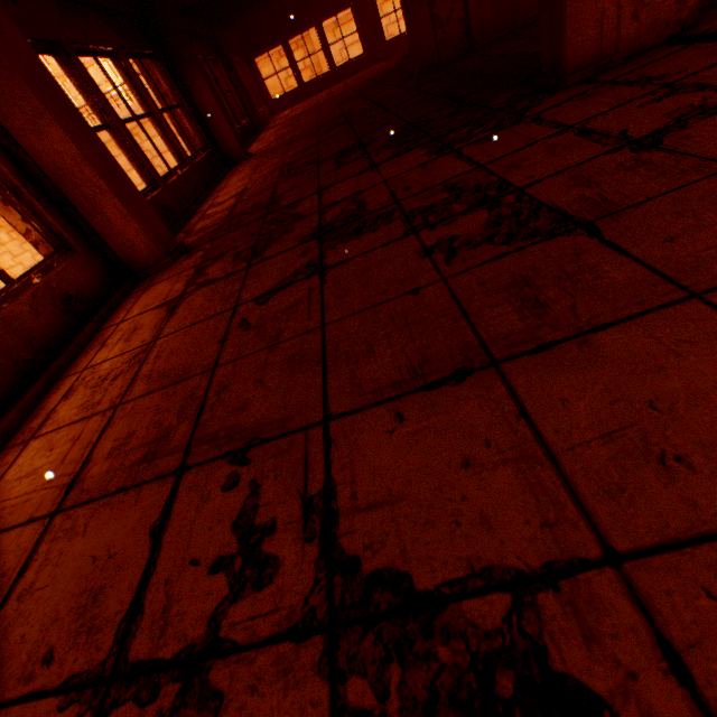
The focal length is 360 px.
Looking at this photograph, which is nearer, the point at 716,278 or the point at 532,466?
the point at 532,466

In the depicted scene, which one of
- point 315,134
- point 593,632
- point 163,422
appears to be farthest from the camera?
point 315,134

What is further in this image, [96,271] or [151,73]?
[151,73]

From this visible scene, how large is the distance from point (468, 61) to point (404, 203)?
17.6ft

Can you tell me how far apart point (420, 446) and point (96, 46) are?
20.8 feet

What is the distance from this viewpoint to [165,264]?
132 inches

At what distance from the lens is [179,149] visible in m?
5.64

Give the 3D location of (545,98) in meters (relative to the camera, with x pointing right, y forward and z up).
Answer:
(1.46, 2.81, 2.04)

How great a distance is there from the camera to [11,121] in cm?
264

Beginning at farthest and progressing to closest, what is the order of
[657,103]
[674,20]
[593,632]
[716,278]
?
[674,20] → [657,103] → [716,278] → [593,632]

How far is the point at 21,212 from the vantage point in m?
2.77

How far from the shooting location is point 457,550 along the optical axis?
2.47ft

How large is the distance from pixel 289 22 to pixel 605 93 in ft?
52.1

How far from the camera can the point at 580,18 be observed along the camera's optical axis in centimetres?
257

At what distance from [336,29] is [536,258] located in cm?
3733

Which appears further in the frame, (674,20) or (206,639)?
(674,20)

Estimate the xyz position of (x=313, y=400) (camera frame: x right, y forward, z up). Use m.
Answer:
(-0.16, 1.26, -0.15)

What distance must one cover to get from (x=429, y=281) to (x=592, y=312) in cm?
63

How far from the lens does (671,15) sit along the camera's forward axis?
2.61 m

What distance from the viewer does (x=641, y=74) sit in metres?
2.39

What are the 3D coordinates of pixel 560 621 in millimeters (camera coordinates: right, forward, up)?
(347, 615, -451)

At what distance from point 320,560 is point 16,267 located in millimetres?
52281

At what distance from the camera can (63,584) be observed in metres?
1.09
